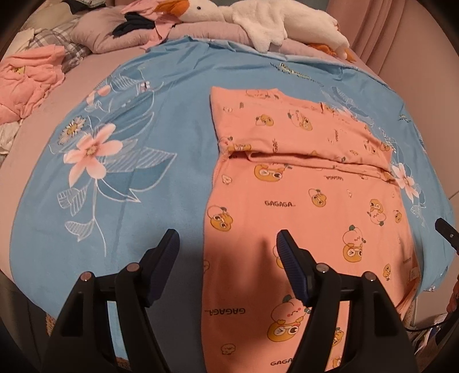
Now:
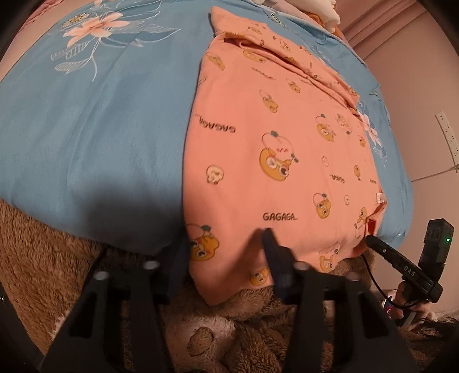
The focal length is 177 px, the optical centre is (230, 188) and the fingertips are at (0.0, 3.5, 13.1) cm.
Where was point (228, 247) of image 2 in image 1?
out of view
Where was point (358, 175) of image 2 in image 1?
[387, 274]
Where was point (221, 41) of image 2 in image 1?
[226, 163]
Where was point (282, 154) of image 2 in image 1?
[293, 316]
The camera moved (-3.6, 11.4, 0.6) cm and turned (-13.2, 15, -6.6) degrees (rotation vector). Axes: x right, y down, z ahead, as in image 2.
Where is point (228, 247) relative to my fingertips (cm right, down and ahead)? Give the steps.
Same point in image 1: out of view, so can't triangulate
Depth ≈ 11.5 cm
Right of the camera ≈ -0.1 cm
Down from the camera ≈ 4.1 cm
Offset = (right, down, depth) − fingertips = (-0.1, 4.1, 11.5) − (0.0, 3.5, 13.1) = (-0.1, 0.6, -1.6) cm
Between the fingers? yes
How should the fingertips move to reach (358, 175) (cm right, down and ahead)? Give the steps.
Same point in image 1: (387, 274)
Lens distortion: too large to triangulate
Depth ≈ 21.1 cm
Right of the camera ≈ 19.0 cm
Down from the camera ≈ -1.9 cm
Offset = (right, down, depth) − fingertips = (19.0, -1.9, 21.1) − (0.0, 3.5, 13.1) = (19.0, -5.4, 8.0) cm
Between the fingers? no
